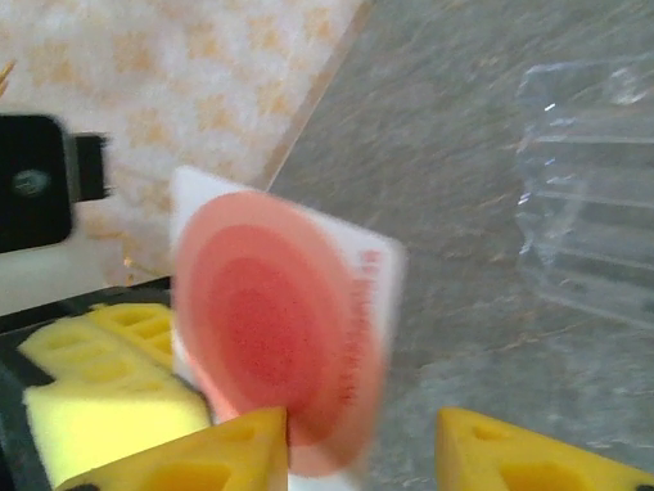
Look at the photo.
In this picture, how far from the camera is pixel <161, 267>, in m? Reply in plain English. Pixel <161, 267> lies at roughly 0.728 metres from the camera.
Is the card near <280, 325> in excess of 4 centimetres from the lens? Yep.
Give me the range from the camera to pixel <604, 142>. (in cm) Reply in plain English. Pixel <604, 142> has a depth from the camera of 25.8 centimetres.
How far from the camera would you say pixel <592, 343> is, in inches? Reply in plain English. Pixel <592, 343> has a depth from the camera of 10.9 inches.
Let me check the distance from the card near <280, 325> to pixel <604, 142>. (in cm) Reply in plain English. A string stretched from the card near <280, 325> to pixel <604, 142> would measure 24.1 centimetres.
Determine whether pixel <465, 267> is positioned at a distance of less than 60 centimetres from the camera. Yep.
